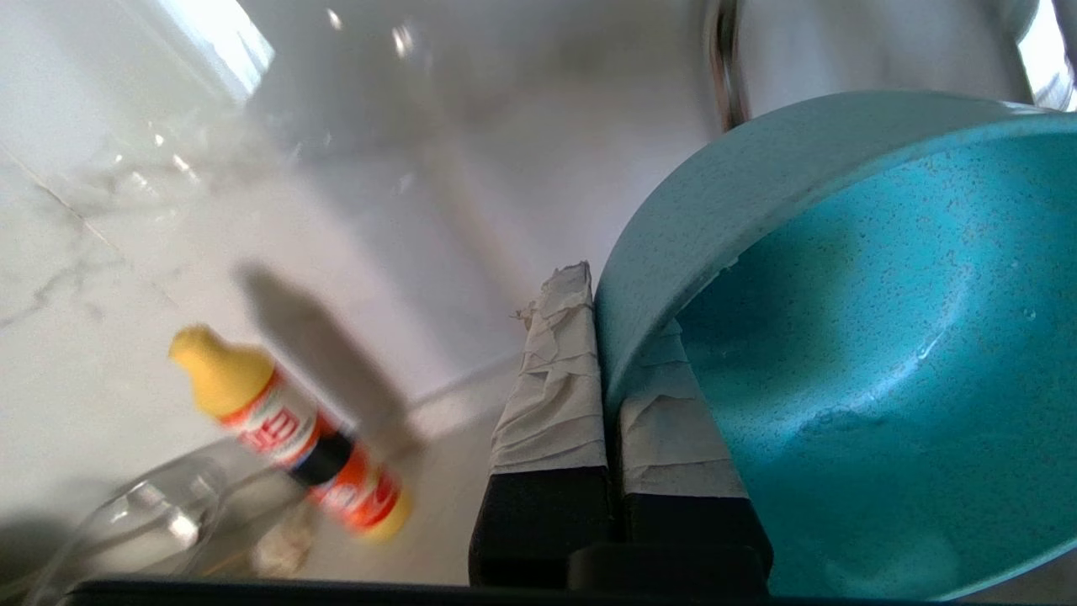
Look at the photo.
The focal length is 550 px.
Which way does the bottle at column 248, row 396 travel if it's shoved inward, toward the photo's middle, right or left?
Right.
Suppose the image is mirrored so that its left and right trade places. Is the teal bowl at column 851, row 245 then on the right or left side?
Left.
